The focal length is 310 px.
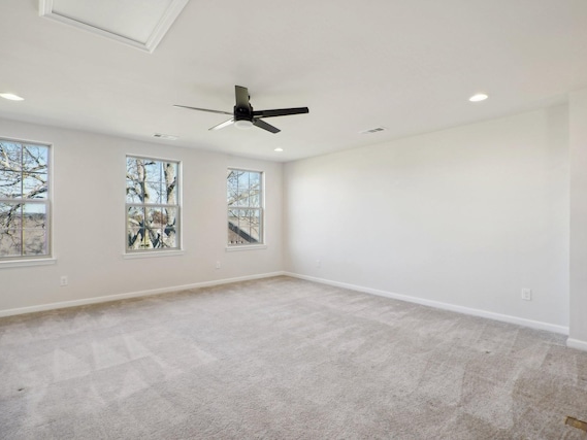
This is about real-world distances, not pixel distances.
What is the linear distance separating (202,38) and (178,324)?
2992 millimetres

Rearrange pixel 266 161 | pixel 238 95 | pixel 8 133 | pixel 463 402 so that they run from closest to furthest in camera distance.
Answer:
1. pixel 463 402
2. pixel 238 95
3. pixel 8 133
4. pixel 266 161

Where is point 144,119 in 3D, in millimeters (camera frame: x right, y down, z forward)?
(-1854, -1260, 3878)

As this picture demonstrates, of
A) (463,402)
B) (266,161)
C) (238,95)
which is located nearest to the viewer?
(463,402)

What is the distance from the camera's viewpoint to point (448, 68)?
258 centimetres

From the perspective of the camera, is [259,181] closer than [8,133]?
No

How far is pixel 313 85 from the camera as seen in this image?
289 centimetres

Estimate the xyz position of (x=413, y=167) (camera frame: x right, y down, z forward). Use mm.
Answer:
(1781, -784, 4672)

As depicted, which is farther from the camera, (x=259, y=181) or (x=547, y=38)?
(x=259, y=181)

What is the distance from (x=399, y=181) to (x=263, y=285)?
2.94 m

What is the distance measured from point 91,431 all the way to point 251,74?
2.75m

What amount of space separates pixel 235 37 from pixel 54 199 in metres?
3.67

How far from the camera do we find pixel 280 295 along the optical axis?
16.4 ft

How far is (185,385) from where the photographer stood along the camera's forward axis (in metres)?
2.32

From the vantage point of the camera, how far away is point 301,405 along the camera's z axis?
208cm

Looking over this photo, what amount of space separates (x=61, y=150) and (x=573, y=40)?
5.56 meters

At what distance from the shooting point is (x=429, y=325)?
365 cm

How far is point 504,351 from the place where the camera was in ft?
9.55

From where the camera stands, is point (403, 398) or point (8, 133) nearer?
point (403, 398)

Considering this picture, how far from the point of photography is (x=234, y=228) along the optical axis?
6228mm

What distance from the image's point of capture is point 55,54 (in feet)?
7.74

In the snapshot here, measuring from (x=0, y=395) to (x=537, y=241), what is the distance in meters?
5.10

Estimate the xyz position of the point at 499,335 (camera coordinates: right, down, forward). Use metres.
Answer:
(2.18, 1.22, 3.32)
